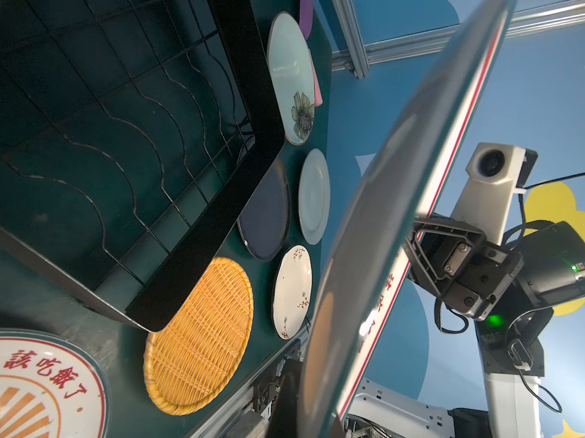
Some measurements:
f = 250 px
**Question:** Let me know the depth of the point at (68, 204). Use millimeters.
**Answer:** about 189mm

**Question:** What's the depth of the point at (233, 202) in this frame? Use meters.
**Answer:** about 0.291m

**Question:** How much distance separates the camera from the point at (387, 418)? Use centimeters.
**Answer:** about 40.9cm

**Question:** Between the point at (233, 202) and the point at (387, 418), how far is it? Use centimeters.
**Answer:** about 44.2cm

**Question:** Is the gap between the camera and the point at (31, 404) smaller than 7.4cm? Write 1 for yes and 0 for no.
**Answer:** 0

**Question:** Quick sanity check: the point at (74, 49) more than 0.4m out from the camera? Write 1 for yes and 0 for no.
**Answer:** 0

